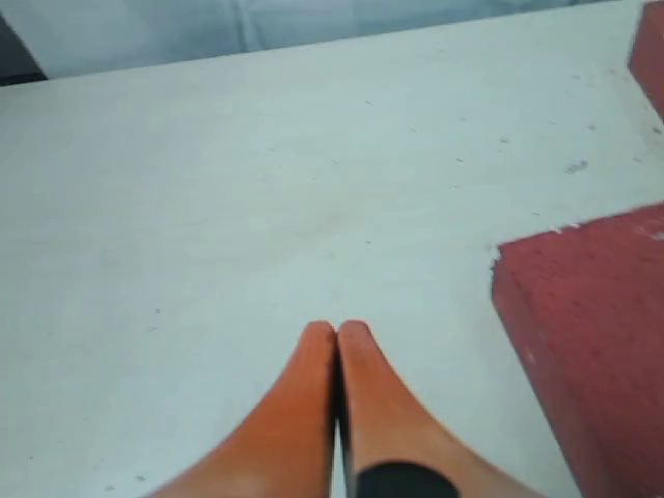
The straight-line distance between the surface at 166,366 and the surface at 260,269 is 7.8 cm.
The camera sees the surface at 260,269 at a depth of 32.0 cm.
The surface at 166,366 appears at a camera distance of 28.8 cm.
Looking through the camera, the surface at 414,251 is about 31.0 cm away.
